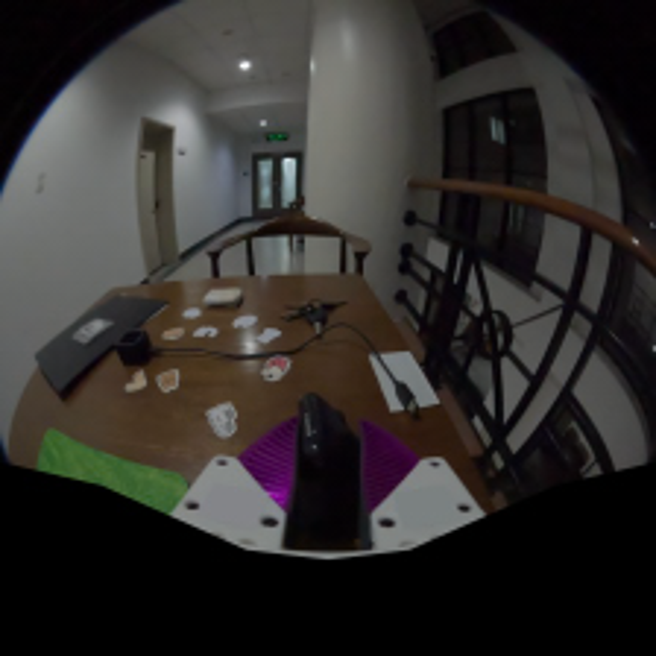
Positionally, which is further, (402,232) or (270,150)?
(270,150)

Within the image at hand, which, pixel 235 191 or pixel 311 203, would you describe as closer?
pixel 311 203

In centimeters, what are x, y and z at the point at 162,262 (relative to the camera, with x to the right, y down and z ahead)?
(-237.0, -93.0, 301.4)

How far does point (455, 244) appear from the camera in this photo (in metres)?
0.86

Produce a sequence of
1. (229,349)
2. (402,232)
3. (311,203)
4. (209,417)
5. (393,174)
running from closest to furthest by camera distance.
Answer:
(209,417) → (229,349) → (393,174) → (402,232) → (311,203)

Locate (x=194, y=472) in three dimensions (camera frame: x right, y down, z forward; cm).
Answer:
(-11.4, 12.4, 17.0)

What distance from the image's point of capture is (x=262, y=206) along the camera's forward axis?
5.80 meters

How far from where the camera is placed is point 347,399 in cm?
26.2

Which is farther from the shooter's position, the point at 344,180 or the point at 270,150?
the point at 270,150

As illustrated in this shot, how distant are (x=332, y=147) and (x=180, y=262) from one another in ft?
9.62

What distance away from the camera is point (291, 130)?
188.21 inches

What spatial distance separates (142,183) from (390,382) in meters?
3.52

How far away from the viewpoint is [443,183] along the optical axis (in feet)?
2.65

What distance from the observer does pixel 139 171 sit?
1946mm

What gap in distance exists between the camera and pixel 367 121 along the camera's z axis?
39.24 inches

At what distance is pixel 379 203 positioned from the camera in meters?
1.20

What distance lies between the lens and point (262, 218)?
594.0 centimetres

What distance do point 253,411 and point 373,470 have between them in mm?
172

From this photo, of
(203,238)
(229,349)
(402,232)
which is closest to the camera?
(229,349)

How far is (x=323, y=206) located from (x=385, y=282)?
0.56m

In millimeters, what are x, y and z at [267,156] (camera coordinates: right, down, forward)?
(-1490, -4198, 5160)

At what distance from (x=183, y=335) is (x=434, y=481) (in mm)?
381

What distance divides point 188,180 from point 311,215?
3.04m
